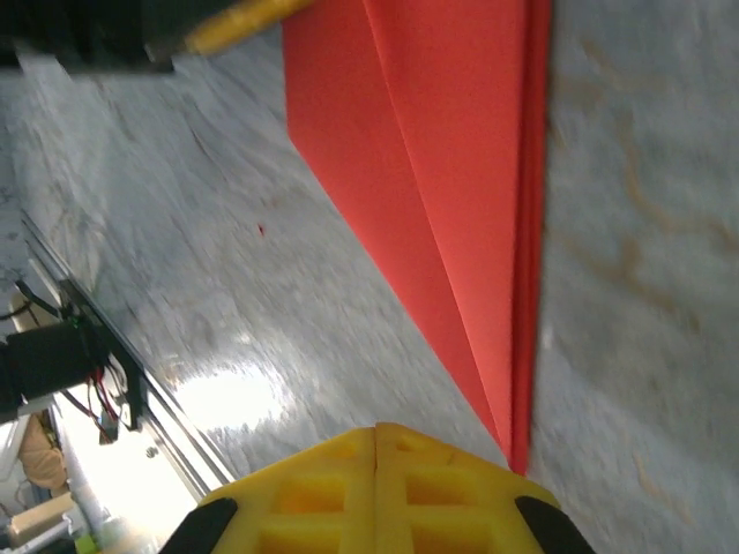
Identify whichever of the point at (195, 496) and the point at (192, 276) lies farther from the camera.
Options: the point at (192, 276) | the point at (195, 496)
the point at (195, 496)
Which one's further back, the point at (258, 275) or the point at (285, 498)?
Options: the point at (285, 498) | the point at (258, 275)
the point at (258, 275)
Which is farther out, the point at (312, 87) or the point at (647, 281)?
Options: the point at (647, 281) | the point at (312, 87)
the point at (312, 87)
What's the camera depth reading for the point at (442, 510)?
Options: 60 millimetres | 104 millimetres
60 millimetres
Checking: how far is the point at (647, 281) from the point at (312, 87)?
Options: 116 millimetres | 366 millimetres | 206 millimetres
116 millimetres
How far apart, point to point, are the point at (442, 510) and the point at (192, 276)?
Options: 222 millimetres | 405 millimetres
222 millimetres
